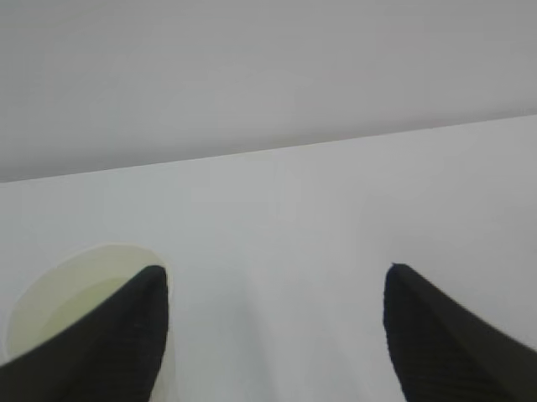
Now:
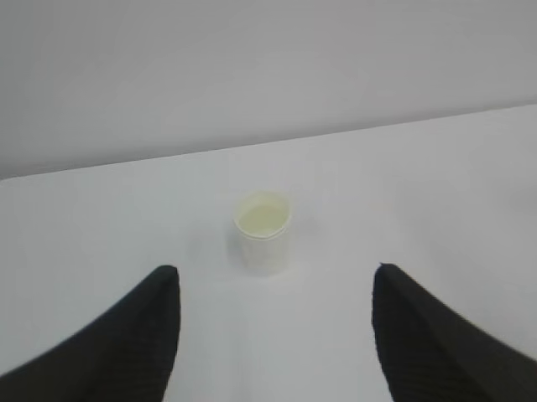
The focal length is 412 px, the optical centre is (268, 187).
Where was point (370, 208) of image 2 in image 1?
[349, 271]
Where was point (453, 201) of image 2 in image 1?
[493, 253]
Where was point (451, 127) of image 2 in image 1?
[451, 140]
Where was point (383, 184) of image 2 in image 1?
[366, 226]
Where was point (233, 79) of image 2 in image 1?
[98, 45]
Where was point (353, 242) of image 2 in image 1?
[325, 350]
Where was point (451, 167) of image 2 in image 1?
[470, 195]
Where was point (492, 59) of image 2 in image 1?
[502, 40]
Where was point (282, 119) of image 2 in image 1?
[194, 125]
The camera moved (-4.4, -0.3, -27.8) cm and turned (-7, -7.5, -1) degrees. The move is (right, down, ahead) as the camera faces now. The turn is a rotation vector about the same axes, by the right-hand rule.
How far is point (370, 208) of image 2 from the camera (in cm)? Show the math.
Match in image 1: (349, 271)
Lens distortion: small
Without the rotation = (349, 271) rotated by (7, 7.5, 1) degrees = (404, 223)
Shift in x = 404 - 370 = 34 px
Pixels from centre = 404 - 268 = 136 px
Depth = (focal length * move right - pixels from centre * move ahead) / shift = (412 * (-4.4) - 136 * (-27.8)) / 34 = (-1812.8 - (-3780.8)) / 34 = 1968 / 34 = 57.9 cm
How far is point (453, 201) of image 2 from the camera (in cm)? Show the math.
Match in image 1: (493, 253)
Lens distortion: small
Without the rotation = (493, 253) rotated by (7, 7.5, 1) degrees = (564, 210)
Shift in x = 564 - 453 = 111 px
Pixels from centre = 564 - 268 = 296 px
Depth = (focal length * move right - pixels from centre * move ahead) / shift = (412 * (-4.4) - 296 * (-27.8)) / 111 = (-1812.8 - (-8228.8)) / 111 = 6416 / 111 = 57.8 cm
